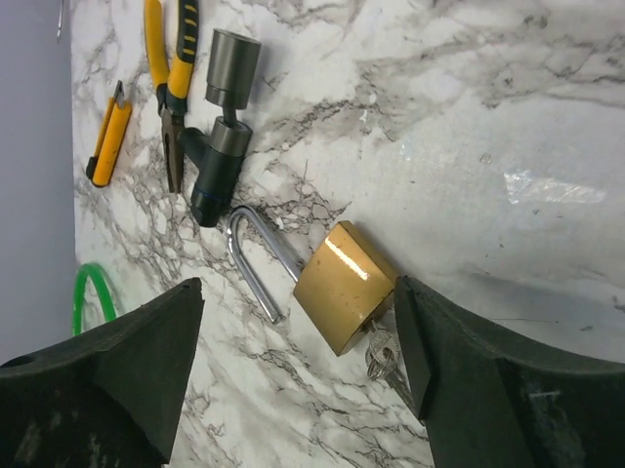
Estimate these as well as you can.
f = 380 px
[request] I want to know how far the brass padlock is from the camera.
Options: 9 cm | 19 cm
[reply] 19 cm
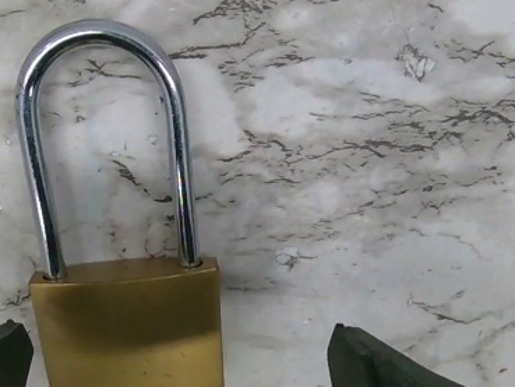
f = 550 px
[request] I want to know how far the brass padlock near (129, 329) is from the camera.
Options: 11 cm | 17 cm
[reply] 17 cm
